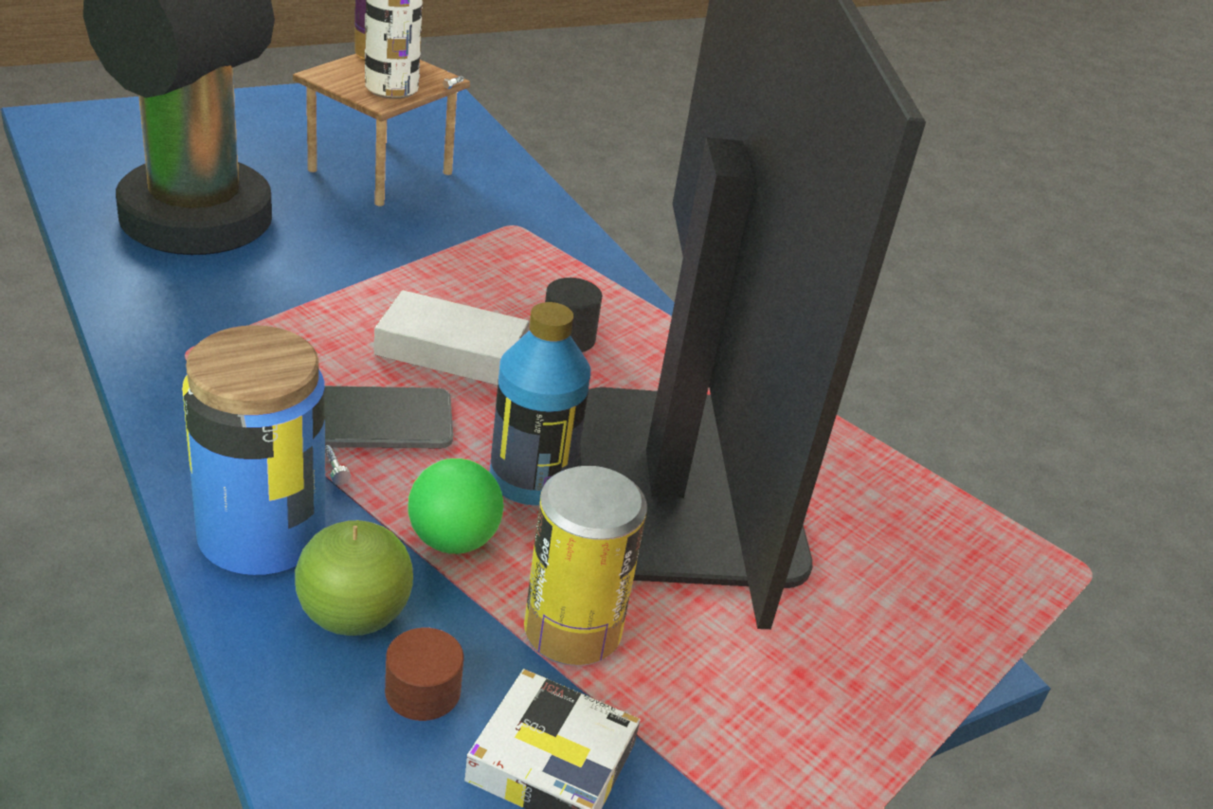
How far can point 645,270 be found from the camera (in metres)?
2.717

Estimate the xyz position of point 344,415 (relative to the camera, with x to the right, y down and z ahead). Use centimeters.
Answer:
(-20.6, 0.9, 97.2)

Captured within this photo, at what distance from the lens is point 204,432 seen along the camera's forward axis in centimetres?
76.6

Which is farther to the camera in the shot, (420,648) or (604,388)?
(604,388)

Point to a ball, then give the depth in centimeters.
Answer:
(455, 506), 83.5 centimeters

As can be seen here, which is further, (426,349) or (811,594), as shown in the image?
(426,349)

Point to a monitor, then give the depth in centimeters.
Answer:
[762, 292], 74.8 centimeters

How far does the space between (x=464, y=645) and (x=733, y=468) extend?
212 mm

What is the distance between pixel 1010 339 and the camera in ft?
8.808

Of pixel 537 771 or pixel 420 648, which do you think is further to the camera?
pixel 420 648

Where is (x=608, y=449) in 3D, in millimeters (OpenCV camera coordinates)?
(2, 36, 978)

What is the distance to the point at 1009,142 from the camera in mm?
3557

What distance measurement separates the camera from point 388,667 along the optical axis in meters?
0.750

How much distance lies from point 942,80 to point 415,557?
11.261 ft

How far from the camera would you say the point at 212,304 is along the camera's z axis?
108.6 centimetres

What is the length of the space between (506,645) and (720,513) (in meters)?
0.206

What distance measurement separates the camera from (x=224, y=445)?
2.511 ft

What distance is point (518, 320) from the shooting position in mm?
1074

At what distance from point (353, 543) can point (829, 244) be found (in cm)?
35.7
